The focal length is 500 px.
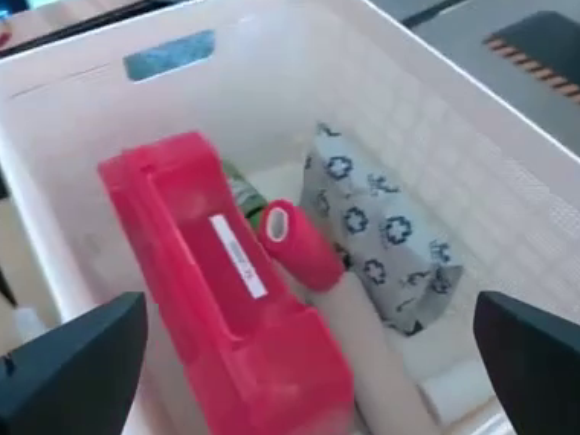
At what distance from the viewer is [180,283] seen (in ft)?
0.941

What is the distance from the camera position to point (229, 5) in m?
0.421

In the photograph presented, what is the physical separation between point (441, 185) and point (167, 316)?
0.233 m

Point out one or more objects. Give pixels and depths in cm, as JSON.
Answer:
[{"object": "red case", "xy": [223, 328], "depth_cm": 27.2}]

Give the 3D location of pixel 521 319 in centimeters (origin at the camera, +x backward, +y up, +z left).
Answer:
(-9.2, -1.9, -4.3)

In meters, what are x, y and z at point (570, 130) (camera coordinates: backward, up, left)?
(-1.868, 0.320, -1.034)

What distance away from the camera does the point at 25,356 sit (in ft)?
0.235

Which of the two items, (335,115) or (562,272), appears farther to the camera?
(335,115)

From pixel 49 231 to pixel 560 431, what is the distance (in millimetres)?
288

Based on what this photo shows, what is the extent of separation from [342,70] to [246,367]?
0.969 feet

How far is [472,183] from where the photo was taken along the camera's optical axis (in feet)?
1.198

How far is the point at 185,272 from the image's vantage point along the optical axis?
11.43 inches

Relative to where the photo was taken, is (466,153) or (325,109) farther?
(325,109)

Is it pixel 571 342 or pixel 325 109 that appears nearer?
pixel 571 342

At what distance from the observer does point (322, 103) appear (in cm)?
49.9

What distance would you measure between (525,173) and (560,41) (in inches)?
90.05

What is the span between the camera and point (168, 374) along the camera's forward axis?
420 millimetres

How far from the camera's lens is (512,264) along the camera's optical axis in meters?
0.357
